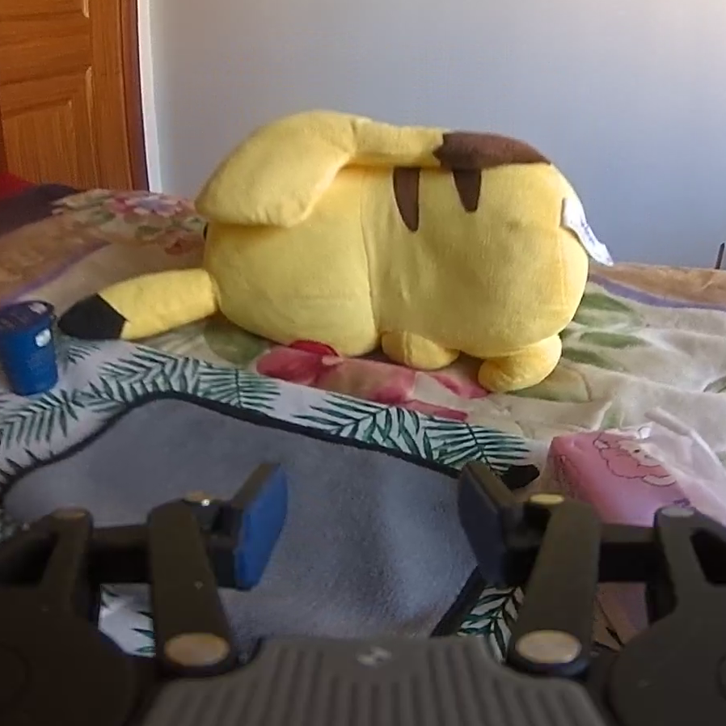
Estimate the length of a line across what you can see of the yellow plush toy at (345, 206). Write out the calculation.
Physical size ≈ 22.1 cm
Endpoints: (327, 345), (357, 117)
Size in the image = sqrt((357 - 327)^2 + (345 - 117)^2) = 230 px
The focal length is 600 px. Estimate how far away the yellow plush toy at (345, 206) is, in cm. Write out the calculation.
Distance = focal length * physical size / size in the image = 600 * 22.1 / 230 = 57.7 cm
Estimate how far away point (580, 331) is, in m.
0.620
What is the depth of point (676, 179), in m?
1.325
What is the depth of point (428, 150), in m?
0.528
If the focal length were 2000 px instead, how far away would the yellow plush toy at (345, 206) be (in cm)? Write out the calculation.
Distance = focal length * physical size / size in the image = 2000 * 22.1 / 230 = 192.2 cm
